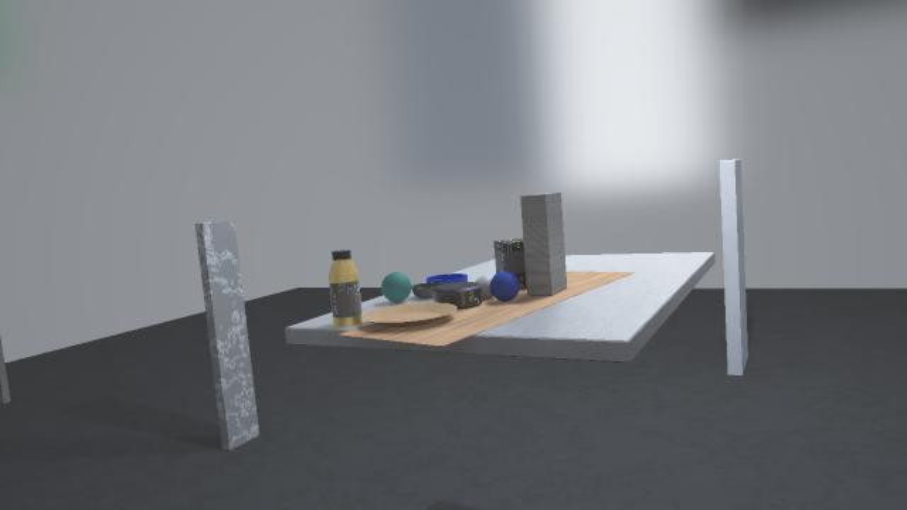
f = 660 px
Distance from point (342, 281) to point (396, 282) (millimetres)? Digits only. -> 186
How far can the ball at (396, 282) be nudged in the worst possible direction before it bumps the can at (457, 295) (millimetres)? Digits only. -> 76
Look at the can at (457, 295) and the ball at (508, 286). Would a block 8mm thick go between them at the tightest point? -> yes
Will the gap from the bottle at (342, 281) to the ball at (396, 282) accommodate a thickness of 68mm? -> yes
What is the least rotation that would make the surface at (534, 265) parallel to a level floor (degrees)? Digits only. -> 90
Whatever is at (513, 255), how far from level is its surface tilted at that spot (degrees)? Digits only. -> 89
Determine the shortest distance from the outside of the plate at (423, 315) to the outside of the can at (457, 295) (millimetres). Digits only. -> 11
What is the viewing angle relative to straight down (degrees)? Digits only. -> 84
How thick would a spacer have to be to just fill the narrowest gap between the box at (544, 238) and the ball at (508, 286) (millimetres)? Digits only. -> 30
